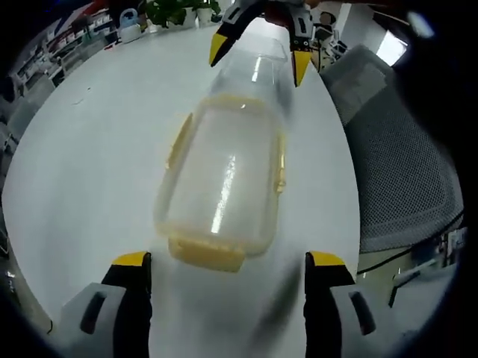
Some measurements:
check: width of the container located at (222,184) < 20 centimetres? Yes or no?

Yes

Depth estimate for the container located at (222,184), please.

15.1 centimetres

